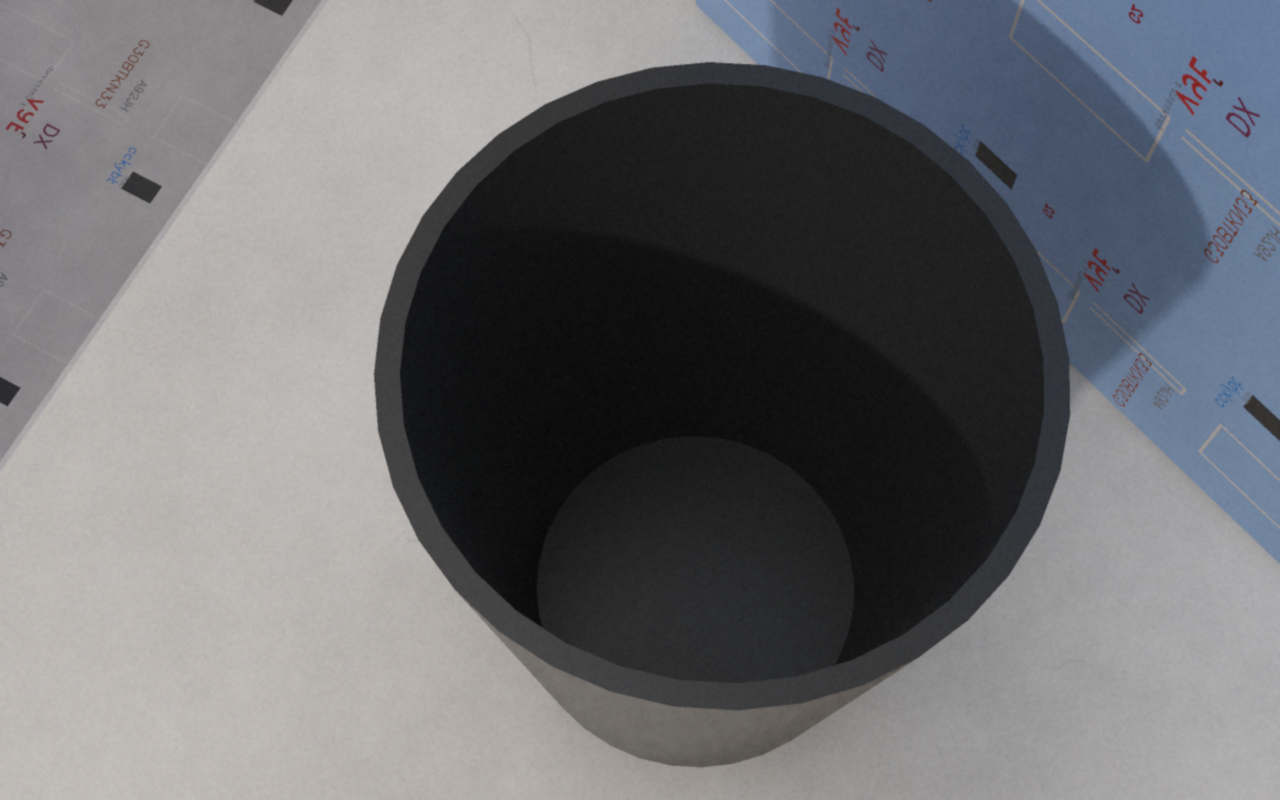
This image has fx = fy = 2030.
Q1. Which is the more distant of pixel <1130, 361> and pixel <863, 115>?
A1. pixel <1130, 361>

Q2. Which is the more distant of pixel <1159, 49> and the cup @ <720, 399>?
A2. the cup @ <720, 399>

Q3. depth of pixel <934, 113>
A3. 31.8 centimetres

